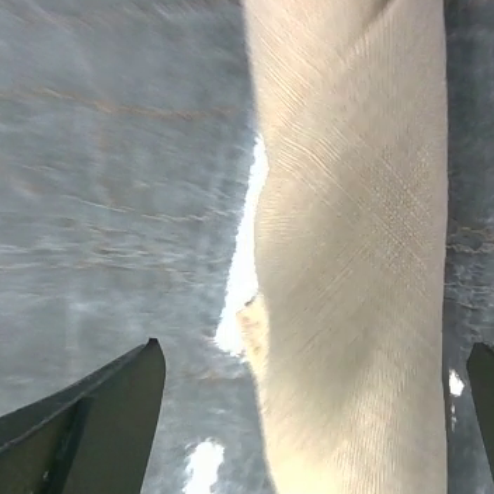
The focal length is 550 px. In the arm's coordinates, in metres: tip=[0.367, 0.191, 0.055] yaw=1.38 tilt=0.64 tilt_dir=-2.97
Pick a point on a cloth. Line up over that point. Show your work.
Cloth: pixel (345, 16)
Going straight down, the gripper lands at: (320, 350)
Gap right in the image ≈ 0.007 m
Gap up in the image ≈ 0.086 m
Image right, in the arm's axes = (cos(yaw), sin(yaw)) = (cos(1.38), sin(1.38)) = (0.190, 0.982)
Image up, in the arm's axes = (-sin(yaw), cos(yaw)) = (-0.982, 0.190)
Move = gap right × image right + gap up × image up = 0.007 × (0.190, 0.982) + 0.086 × (-0.982, 0.190) = (-0.083, 0.023) m
New position = tip + move = (0.367, 0.191) + (-0.083, 0.023) = (0.284, 0.214) m
Distance to move = √((-0.083)² + 0.023²) = 0.086 m
Lined up already (within 0.02 m)? 0.086 ≥ 0.02, so no
